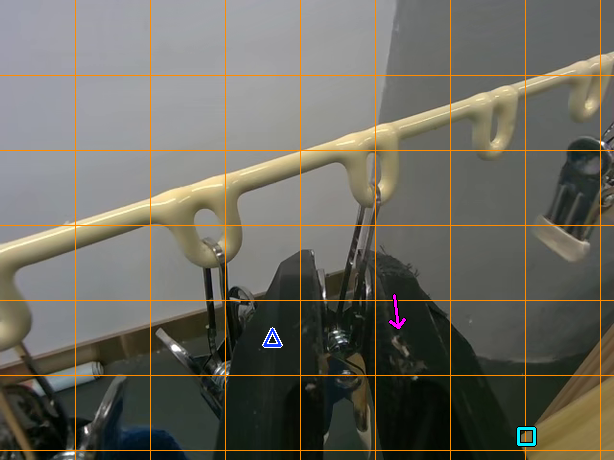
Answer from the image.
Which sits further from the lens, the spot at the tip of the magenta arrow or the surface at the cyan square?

surface at the cyan square

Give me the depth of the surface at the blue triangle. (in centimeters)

6.7

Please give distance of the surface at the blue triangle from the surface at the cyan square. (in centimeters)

30.2

